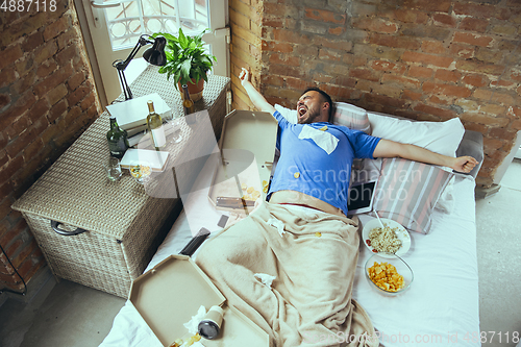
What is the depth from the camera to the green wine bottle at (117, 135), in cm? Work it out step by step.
Edge pixels: (113, 117), (120, 159)
True size parallel to the image plane ≈ 21.0 cm
Apparent size = √((120 − 113)² + (159 − 117)²) = 43 px
Focal length ≈ 340 px
Depth = focal length × true size / apparent size = 340 × 21.0 / 43 = 166.0 cm
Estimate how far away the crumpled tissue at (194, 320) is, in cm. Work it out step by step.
Edge pixels: (206, 310), (187, 330)
True size parallel to the image plane ≈ 10.4 cm
Apparent size = √((206 − 187)² + (330 − 310)²) = 28 px
Depth = focal length × true size / apparent size = 340 × 10.4 / 28 = 126.3 cm
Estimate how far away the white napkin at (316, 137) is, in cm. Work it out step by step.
Edge pixels: (303, 126), (337, 145)
True size parallel to the image plane ≈ 21.7 cm
Apparent size = √((337 − 303)² + (145 − 126)²) = 39 px
Depth = focal length × true size / apparent size = 340 × 21.7 / 39 = 189.2 cm
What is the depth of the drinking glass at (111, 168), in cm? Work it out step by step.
Edge pixels: (110, 156), (116, 181)
True size parallel to the image plane ≈ 12.4 cm
Apparent size = √((116 − 110)² + (181 − 156)²) = 26 px
Depth = focal length × true size / apparent size = 340 × 12.4 / 26 = 162.2 cm
